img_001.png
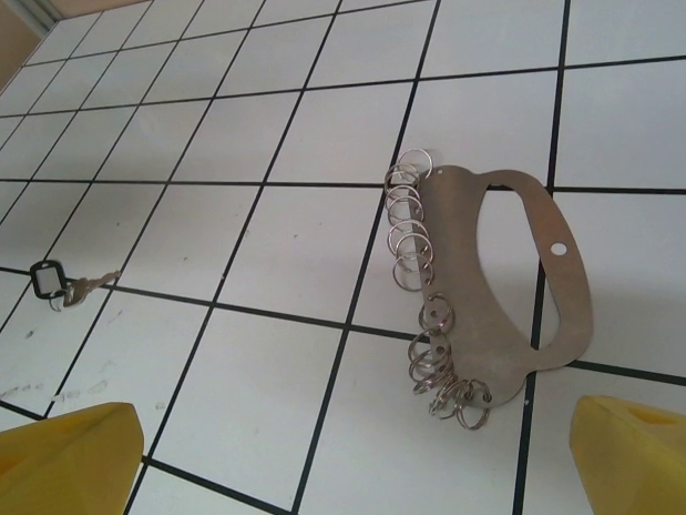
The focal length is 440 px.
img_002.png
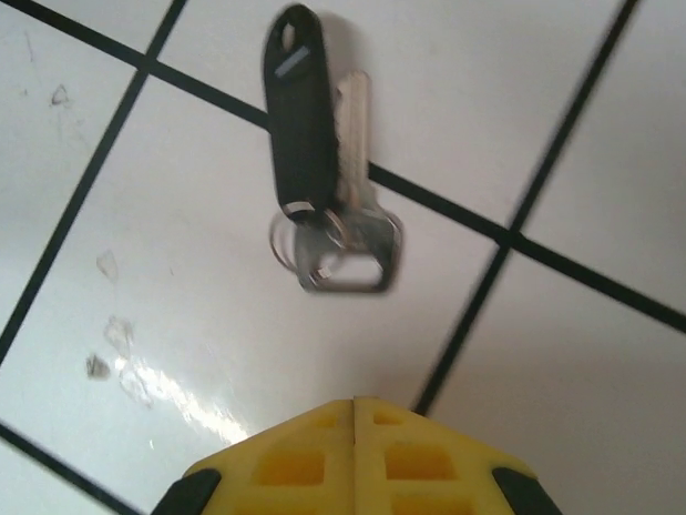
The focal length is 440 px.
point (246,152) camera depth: 11 cm.
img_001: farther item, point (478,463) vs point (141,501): Point (141,501).
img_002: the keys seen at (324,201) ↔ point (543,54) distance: 6 cm.
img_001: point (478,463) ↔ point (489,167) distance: 17 cm.
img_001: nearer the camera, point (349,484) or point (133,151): Point (349,484).
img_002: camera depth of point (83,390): 11 cm.
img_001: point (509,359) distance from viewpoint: 21 cm.
